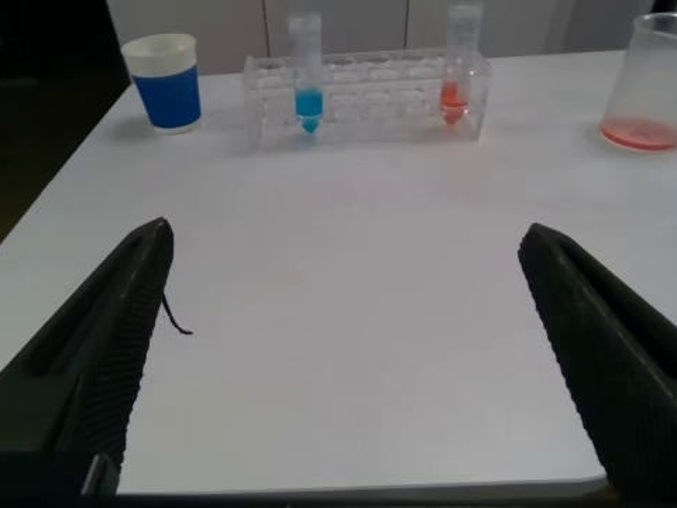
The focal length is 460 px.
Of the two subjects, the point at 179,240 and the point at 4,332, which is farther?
the point at 179,240

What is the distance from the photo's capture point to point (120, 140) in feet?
1.643

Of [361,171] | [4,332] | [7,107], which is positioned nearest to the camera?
[4,332]

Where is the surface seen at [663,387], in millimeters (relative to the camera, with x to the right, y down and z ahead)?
(47, 20, 70)

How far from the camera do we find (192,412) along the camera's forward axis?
9.61 inches

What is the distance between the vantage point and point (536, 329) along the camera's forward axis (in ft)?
0.947

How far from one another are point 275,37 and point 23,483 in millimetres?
1391

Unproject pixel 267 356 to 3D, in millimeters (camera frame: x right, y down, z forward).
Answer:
(-43, 62, 273)

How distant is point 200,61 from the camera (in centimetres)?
124.5

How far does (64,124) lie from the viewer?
2345mm

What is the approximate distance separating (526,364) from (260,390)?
6.02 inches

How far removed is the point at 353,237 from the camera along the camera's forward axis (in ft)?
1.181

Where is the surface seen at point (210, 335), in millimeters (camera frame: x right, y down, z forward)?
(-82, 52, 285)

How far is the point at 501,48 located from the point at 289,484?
120.5 cm

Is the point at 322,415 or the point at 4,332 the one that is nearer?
the point at 322,415

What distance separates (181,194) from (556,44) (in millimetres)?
1040

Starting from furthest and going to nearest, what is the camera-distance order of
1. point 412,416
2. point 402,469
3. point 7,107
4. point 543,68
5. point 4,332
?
point 7,107 → point 543,68 → point 4,332 → point 412,416 → point 402,469

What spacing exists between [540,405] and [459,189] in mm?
211

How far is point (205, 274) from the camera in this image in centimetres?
32.8

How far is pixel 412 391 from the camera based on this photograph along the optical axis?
0.255 metres

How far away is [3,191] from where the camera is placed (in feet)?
6.126

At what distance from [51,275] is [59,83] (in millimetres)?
3143

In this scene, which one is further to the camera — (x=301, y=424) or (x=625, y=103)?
(x=625, y=103)
